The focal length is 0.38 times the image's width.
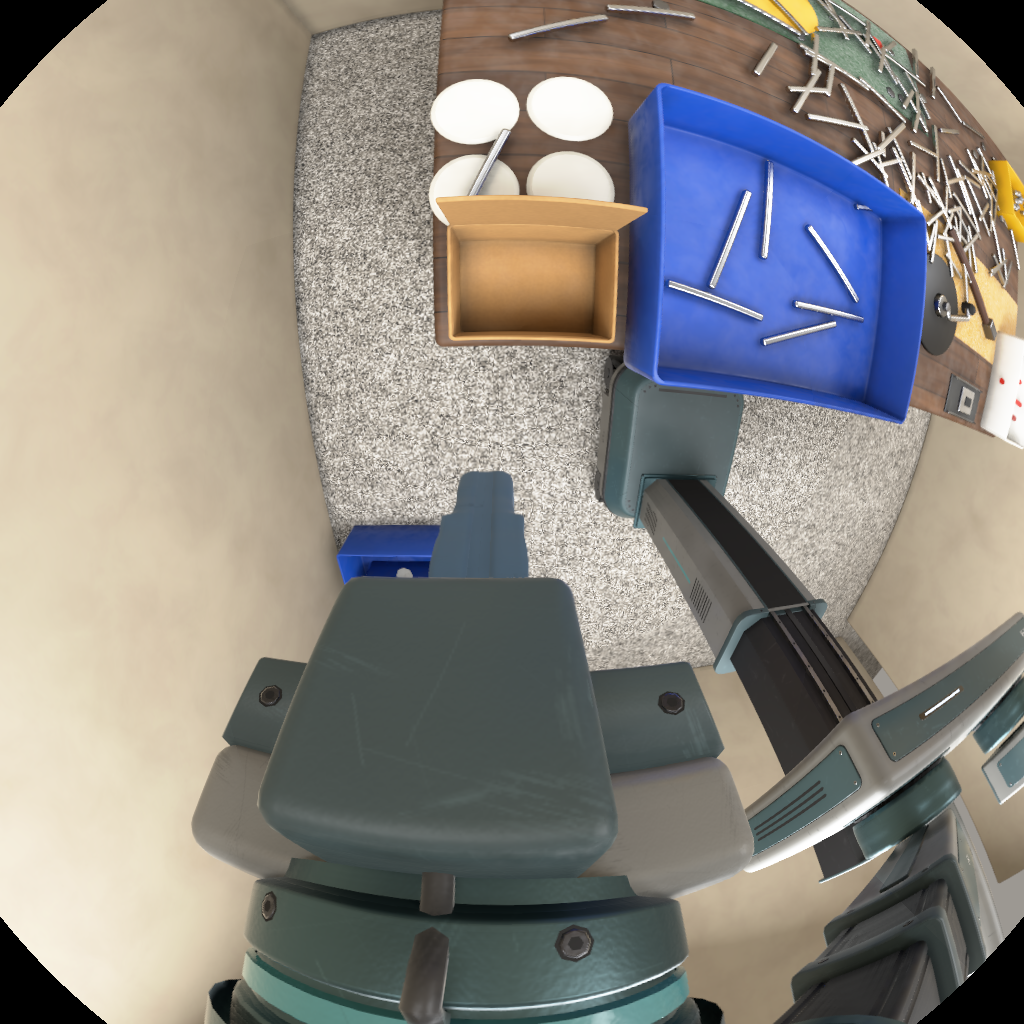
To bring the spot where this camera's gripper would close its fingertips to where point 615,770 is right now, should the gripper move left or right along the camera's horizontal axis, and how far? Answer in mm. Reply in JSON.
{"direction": "right", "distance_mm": 25}

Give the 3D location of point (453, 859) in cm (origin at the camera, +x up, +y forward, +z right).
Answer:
(-2.7, 2.2, -0.5)

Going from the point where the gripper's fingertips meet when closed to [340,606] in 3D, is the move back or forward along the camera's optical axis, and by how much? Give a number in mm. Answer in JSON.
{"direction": "back", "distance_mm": 123}

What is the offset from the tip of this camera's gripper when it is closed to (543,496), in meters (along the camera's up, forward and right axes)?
(0.051, 1.367, 0.134)

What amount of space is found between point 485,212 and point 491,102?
312mm

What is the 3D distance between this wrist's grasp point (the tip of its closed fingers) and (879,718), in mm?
386

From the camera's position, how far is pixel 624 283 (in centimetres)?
54.0

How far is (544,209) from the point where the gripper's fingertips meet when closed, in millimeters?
351

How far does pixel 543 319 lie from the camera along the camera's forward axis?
0.56 metres

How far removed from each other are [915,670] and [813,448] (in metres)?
1.67

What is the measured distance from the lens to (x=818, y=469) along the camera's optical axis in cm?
149.8

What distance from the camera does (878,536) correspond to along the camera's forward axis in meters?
1.73

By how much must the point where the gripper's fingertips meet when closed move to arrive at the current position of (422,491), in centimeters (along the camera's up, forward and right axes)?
(7.0, 134.1, -33.9)

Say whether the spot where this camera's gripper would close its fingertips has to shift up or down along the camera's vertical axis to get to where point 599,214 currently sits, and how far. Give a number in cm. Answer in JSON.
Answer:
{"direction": "up", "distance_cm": 31.1}

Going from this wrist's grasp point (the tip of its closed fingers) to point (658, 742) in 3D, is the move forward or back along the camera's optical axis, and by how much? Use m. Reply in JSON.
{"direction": "back", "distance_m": 0.119}

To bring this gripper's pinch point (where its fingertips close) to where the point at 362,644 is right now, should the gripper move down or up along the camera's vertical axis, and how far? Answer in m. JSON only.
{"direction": "down", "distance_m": 0.024}

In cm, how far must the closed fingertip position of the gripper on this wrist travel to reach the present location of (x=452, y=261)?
42.0

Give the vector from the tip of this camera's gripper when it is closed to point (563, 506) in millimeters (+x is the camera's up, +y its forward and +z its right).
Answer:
(12, 1392, 216)

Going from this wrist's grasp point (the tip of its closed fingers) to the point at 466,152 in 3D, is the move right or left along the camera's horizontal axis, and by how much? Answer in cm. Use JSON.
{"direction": "left", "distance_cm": 6.0}

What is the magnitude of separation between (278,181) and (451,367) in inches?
36.84
